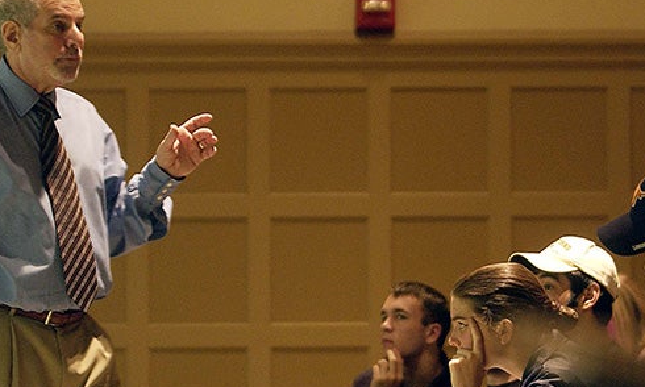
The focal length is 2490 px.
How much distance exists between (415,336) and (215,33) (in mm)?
2998

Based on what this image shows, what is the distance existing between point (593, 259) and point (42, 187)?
1.32m

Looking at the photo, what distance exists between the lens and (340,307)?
9.95 m

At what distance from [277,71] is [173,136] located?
13.7ft

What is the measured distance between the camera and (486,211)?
9968 mm

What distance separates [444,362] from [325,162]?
2910 millimetres

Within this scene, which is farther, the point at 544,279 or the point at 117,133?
the point at 117,133

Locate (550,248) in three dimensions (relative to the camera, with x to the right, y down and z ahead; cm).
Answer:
(55, 13, 606)

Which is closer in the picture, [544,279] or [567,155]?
[544,279]

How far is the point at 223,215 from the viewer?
32.7 ft

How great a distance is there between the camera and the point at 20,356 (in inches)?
206

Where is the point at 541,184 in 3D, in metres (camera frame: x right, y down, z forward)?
(0.88, -0.03, 10.01)

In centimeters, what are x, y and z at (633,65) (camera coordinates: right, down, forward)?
(124, -51, 997)

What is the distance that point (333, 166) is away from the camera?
999 cm

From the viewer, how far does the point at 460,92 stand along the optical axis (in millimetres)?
10015

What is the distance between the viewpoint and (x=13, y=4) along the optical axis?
5.60 m

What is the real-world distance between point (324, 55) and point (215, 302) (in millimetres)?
1075

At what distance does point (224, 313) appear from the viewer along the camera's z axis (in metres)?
9.96

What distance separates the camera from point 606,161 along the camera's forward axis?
1001 centimetres

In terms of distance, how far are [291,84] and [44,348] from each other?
477 cm
